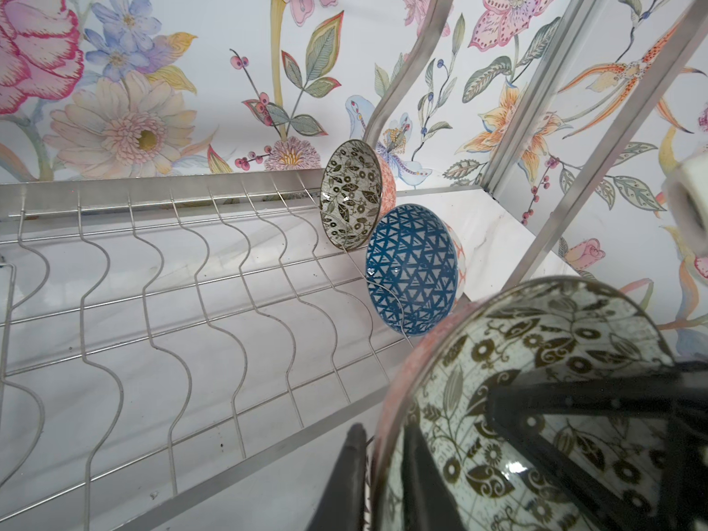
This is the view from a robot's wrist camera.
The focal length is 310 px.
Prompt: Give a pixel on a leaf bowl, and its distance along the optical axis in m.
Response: (350, 194), 0.409 m

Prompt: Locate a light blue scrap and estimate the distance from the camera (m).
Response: I can't see the light blue scrap here.

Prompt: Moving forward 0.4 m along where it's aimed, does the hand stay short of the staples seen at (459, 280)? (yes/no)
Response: This photo doesn't show any staples.

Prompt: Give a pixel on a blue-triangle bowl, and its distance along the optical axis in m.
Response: (412, 265), 0.302 m

